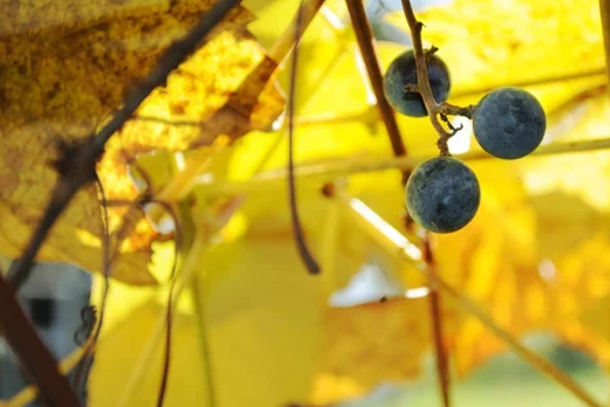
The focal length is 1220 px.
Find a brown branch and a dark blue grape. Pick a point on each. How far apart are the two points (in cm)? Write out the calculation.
Brown branch: pixel (92, 150), depth ≈ 25.6 cm
Dark blue grape: pixel (509, 122), depth ≈ 24.3 cm
Difference across the image ≈ 8.5 cm
Depth difference = 25.6 − 24.3 = 1.3 cm
Straight-line distance = √(difference across the image² + depth difference²) = √(8.5² + 1.3²) = 8.6 cm
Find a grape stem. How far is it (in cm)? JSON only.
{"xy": [422, 69], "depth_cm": 23.6}
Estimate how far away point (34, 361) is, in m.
0.210
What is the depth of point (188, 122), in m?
0.277
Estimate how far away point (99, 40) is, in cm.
25.7
